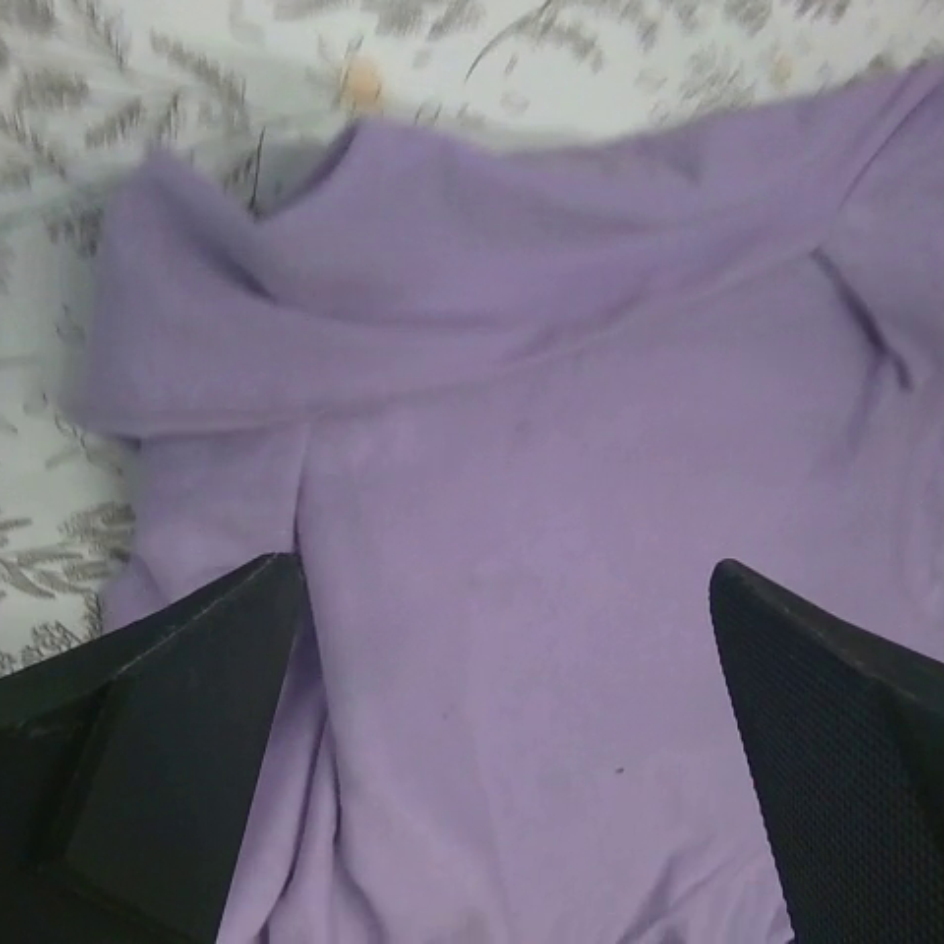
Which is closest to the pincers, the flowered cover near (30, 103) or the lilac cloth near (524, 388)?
lilac cloth
